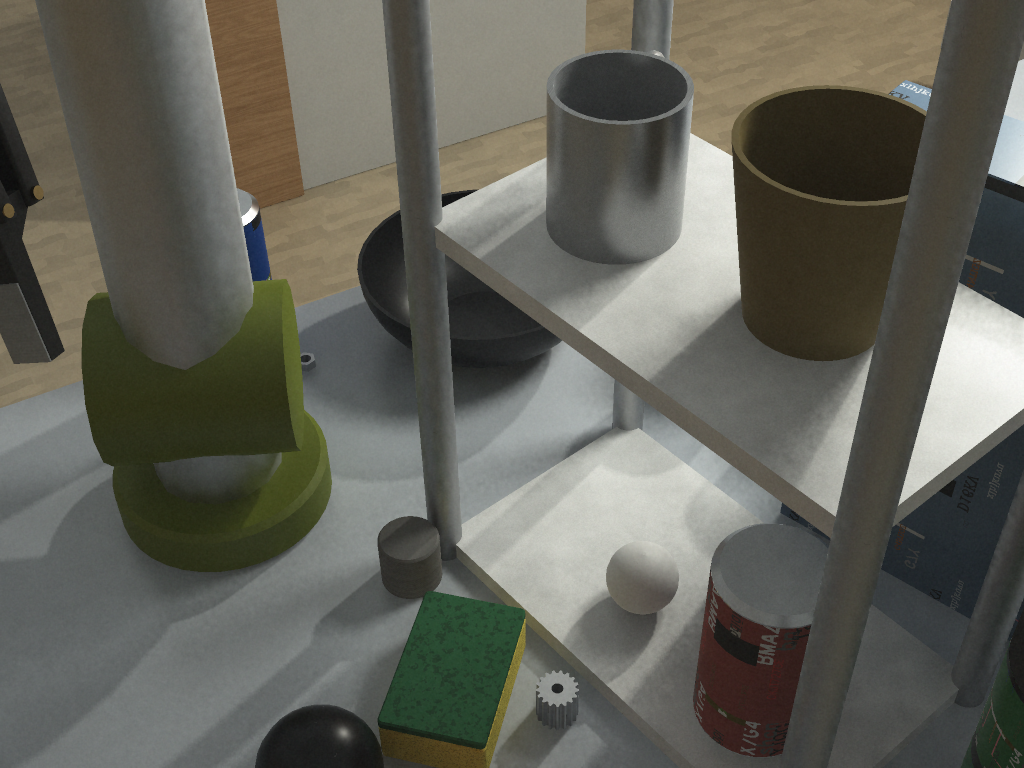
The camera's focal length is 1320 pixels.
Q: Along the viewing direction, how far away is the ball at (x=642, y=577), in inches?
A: approximately 30 inches
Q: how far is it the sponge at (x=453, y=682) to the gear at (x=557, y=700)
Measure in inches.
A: approximately 2 inches
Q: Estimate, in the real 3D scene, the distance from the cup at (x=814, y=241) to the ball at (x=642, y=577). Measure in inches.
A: approximately 11 inches
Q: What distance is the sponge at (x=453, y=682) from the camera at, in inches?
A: approximately 28 inches
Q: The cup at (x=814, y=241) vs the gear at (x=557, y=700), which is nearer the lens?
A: the cup
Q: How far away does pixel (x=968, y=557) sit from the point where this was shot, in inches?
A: approximately 30 inches
